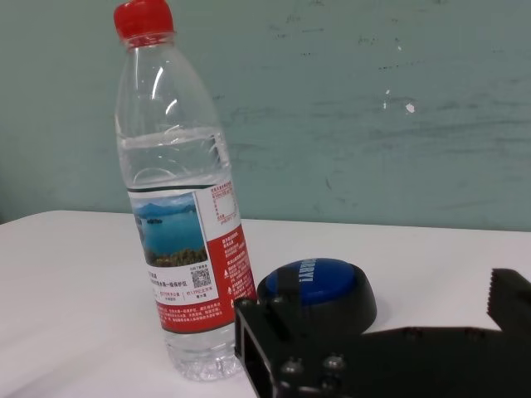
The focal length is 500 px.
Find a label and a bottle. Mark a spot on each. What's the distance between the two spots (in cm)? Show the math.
Label: at (191, 231), depth ≈ 28.2 cm
Bottle: at (172, 147), depth ≈ 27.4 cm
Gap across the image ≈ 4.8 cm
Depth gap = 28.2 - 27.4 = 0.8 cm
Straight-line distance = sqrt(gap across the image^2 + depth gap^2) = sqrt(4.8^2 + 0.8^2) = 4.9 cm
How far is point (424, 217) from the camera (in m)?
0.52
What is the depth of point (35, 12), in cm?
81.2
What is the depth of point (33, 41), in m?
0.84
